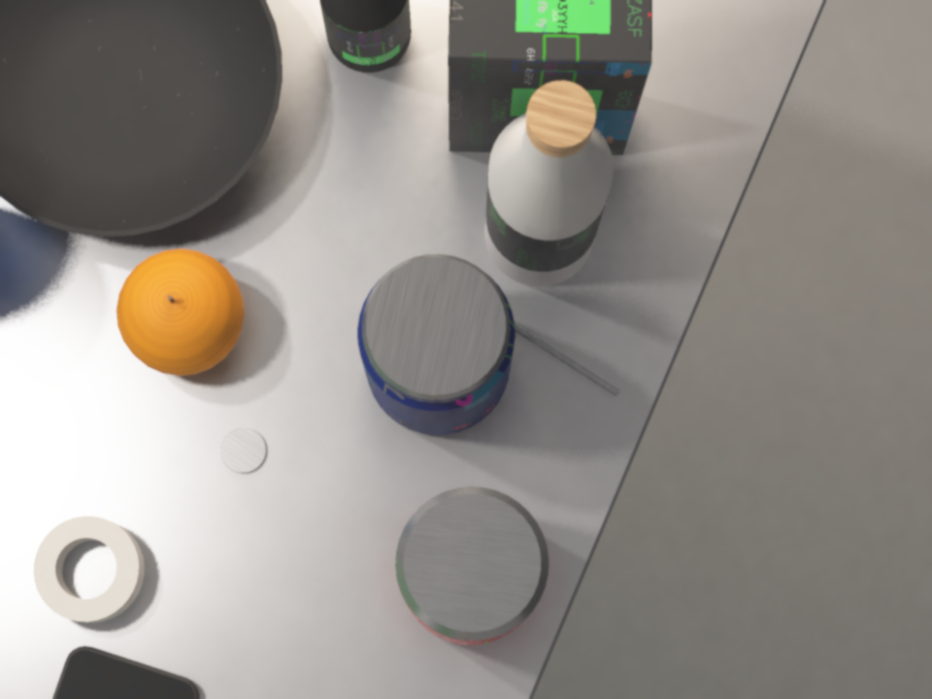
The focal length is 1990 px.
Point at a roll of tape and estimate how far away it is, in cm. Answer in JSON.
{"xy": [56, 555], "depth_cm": 104.3}
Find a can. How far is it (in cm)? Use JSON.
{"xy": [472, 565], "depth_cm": 95.3}
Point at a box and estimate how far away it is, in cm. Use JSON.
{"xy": [540, 53], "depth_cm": 93.7}
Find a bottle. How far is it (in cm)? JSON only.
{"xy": [548, 187], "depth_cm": 92.1}
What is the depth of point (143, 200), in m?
1.08
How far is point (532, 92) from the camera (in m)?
0.99
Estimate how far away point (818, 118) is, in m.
1.92
